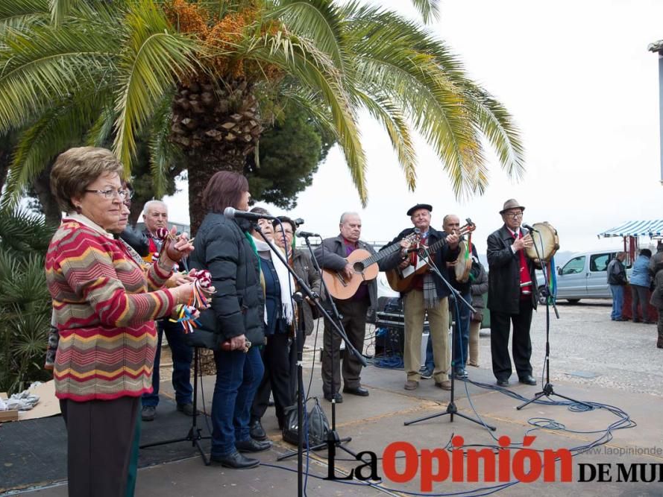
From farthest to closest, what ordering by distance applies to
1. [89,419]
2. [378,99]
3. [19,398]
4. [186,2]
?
[378,99] → [186,2] → [19,398] → [89,419]

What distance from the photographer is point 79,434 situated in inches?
94.6

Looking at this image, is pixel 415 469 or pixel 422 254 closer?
pixel 415 469

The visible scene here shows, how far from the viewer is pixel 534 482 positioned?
3.88 m

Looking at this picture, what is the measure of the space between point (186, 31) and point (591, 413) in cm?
596

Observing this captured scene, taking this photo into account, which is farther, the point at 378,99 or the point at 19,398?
the point at 378,99

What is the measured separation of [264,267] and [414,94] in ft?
12.7

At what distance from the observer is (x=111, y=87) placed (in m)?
7.88

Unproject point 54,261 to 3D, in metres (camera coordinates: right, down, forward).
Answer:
(-1.11, 0.05, 2.39)

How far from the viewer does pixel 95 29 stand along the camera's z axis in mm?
7178

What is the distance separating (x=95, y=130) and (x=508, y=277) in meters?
6.16

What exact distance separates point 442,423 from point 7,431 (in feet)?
12.0

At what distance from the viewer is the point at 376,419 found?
5413mm

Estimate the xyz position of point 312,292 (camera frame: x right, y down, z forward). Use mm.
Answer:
(-109, 248, 3332)

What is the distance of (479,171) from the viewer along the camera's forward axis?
797 centimetres

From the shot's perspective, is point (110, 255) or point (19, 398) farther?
point (19, 398)

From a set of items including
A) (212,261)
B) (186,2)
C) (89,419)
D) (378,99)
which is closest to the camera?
(89,419)

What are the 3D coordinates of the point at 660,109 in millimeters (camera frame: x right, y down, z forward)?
(12868, -5457, 22750)

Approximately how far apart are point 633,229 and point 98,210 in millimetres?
19174

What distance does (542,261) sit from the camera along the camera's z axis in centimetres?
628

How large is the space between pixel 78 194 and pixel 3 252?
5.75 metres

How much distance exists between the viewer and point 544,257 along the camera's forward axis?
6369mm

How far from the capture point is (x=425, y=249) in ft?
19.5
